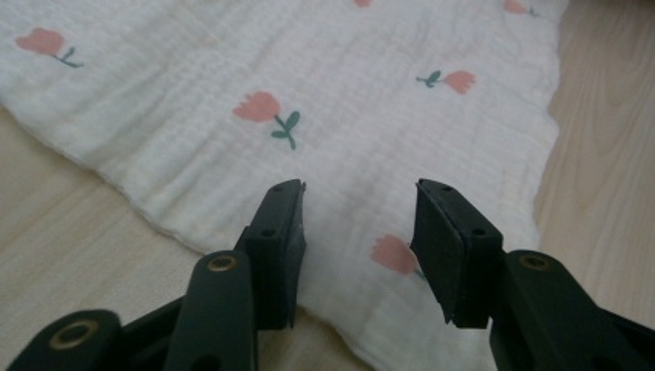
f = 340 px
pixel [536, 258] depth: 6.7 centimeters
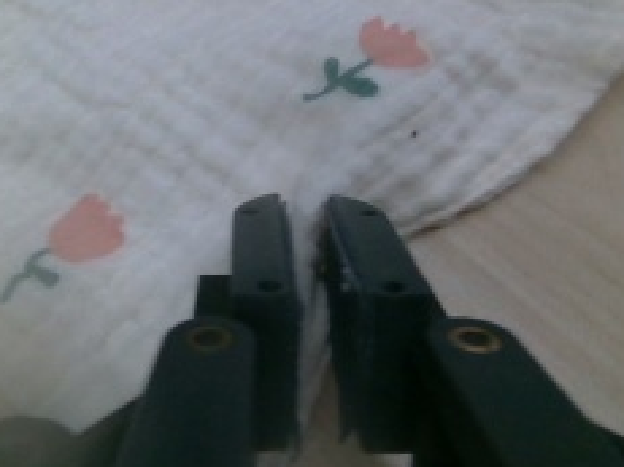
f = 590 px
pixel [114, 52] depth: 11.8 centimeters
